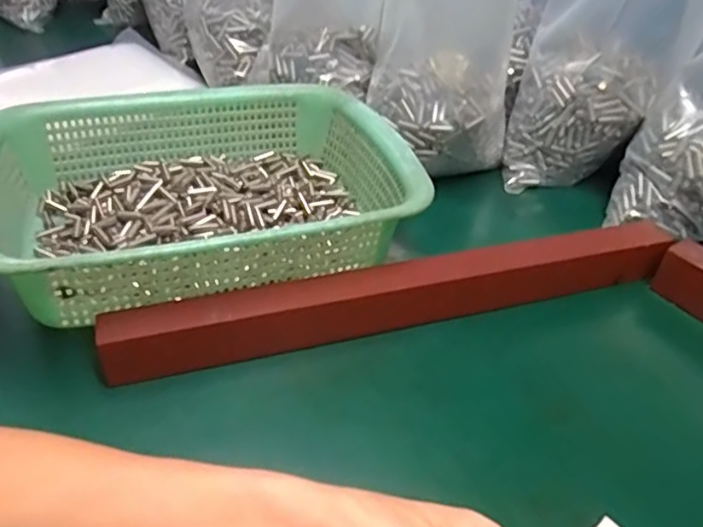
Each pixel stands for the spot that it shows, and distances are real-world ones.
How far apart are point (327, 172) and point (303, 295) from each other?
0.185 metres

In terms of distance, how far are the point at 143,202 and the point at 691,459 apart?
1.631 feet

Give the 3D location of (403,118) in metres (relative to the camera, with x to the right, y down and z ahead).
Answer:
(0.044, -0.122, 0.509)

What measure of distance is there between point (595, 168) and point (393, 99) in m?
0.197

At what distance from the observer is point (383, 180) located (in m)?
0.457

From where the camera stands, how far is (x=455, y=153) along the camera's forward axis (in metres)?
0.524

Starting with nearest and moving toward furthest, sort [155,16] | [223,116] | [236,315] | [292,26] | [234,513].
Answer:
[234,513] → [236,315] → [223,116] → [292,26] → [155,16]

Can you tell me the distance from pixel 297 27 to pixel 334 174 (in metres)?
0.160

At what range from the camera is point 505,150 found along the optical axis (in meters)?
0.565

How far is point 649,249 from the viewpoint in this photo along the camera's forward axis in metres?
0.444

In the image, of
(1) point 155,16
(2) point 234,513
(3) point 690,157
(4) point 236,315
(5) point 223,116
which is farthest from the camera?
(1) point 155,16

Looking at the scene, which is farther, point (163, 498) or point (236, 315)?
point (236, 315)

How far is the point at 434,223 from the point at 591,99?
168mm

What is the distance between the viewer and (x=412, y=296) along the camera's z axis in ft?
1.285

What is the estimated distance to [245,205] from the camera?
1.462ft

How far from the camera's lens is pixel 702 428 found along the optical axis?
52.2 cm

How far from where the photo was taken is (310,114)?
53.2 centimetres

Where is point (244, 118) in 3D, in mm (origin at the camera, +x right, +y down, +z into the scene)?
(-93, -126, 522)

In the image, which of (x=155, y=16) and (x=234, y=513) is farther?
(x=155, y=16)

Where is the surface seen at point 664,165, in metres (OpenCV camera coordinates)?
(0.240, -0.076, 0.474)

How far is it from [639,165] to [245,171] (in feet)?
1.036

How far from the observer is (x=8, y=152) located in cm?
43.1

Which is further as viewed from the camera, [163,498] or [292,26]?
[292,26]
